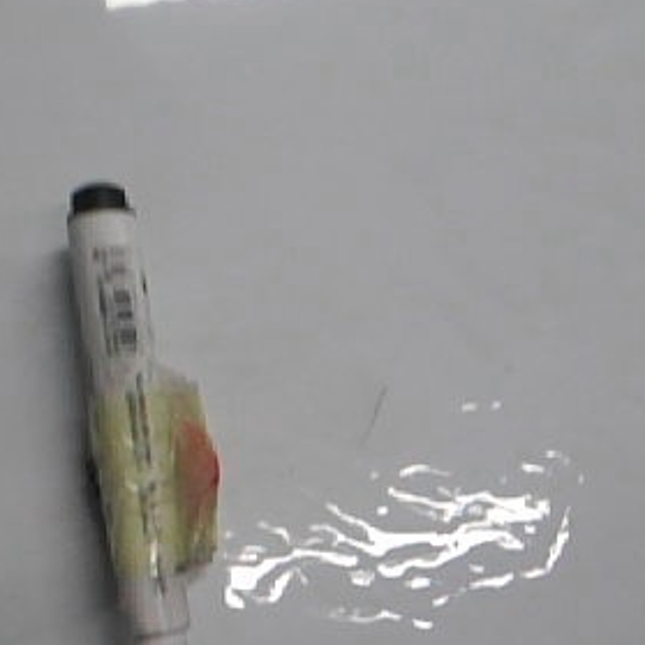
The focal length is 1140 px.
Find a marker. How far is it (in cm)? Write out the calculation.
Position in the image: (146, 424)
Edges: (104, 183), (187, 638)
Size in the image = √((187 - 104)² + (638 - 183)²) = 463 px
Physical size ≈ 9.9 cm
Depth = focal length · physical size / size in the image = 1140 · 9.9 / 463 = 24.4 cm
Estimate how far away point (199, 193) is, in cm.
28.0
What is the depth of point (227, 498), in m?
0.279
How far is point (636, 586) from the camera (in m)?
0.299
